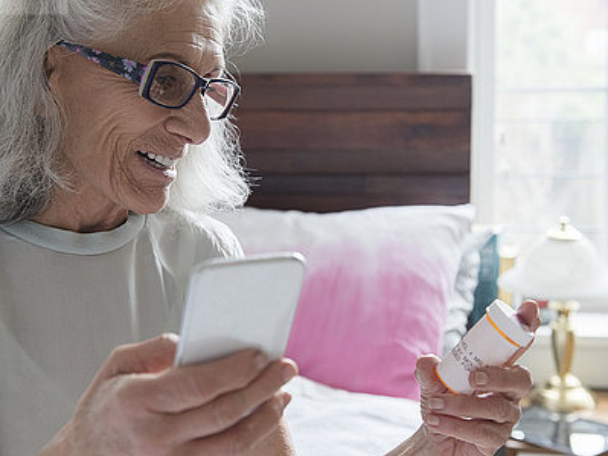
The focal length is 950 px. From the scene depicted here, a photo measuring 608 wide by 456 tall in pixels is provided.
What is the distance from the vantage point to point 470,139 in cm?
253

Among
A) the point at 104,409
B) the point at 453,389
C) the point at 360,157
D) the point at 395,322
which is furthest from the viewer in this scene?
the point at 360,157

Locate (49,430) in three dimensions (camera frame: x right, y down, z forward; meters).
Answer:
(-0.28, 0.23, 1.06)

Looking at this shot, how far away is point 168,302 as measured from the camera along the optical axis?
1.19 metres

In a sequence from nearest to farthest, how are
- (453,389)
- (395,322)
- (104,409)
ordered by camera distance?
1. (104,409)
2. (453,389)
3. (395,322)

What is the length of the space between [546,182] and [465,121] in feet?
1.21

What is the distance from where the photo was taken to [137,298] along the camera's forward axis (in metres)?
1.18

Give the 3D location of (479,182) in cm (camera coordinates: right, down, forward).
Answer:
(50, -13, 271)

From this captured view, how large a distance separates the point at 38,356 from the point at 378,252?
117 cm

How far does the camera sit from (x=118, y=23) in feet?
3.64

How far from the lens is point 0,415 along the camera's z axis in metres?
1.06

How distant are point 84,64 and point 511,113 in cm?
183

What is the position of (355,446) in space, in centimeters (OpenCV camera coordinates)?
(9, 39, 172)

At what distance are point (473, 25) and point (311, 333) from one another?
1094mm

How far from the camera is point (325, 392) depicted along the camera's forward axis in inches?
77.7

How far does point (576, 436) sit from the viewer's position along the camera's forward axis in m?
2.23

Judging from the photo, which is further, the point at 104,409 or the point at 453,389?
the point at 453,389

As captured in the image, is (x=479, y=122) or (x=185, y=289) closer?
(x=185, y=289)

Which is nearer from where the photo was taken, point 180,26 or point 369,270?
point 180,26

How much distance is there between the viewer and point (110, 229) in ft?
3.91

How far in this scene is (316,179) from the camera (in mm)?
2565

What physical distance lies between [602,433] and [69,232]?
154cm

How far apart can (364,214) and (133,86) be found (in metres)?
1.25
